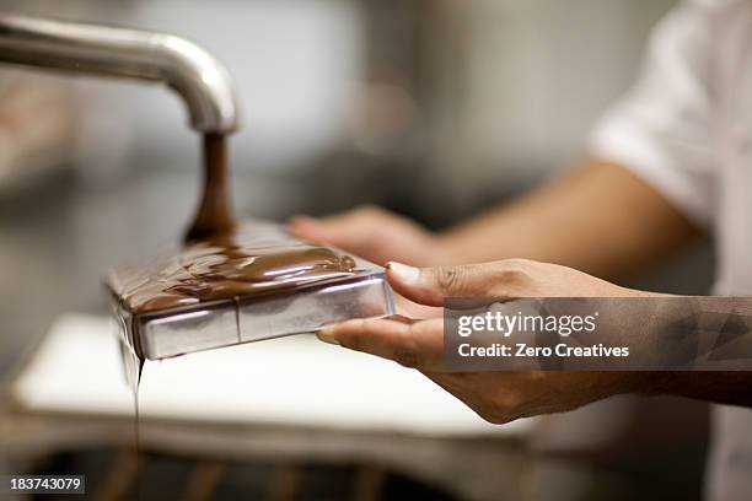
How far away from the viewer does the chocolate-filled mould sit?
24.6 inches
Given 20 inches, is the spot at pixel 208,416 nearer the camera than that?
no
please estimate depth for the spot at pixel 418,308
25.2 inches
